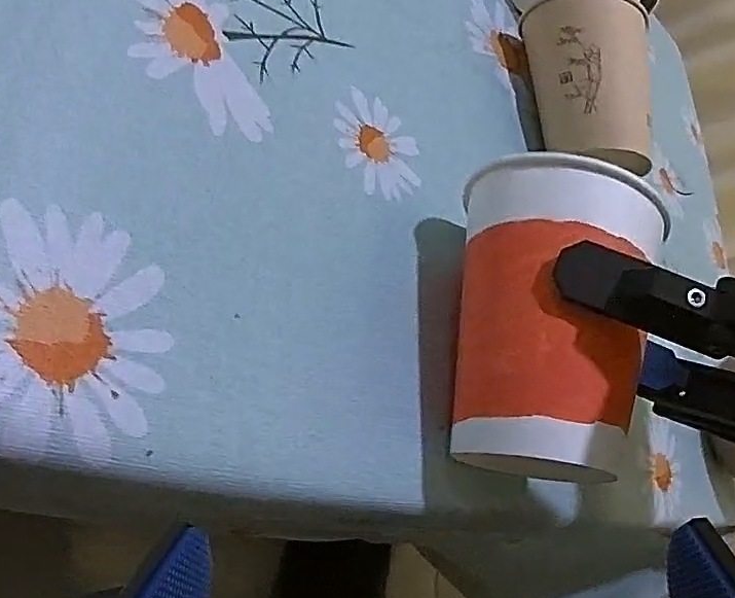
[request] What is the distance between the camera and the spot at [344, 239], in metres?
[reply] 0.197
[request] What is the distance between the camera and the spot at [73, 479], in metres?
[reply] 0.128
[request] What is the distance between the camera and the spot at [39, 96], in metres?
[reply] 0.138
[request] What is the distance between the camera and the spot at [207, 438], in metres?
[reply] 0.148
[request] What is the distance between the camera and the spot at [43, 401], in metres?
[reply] 0.123
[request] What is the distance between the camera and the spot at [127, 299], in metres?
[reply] 0.144
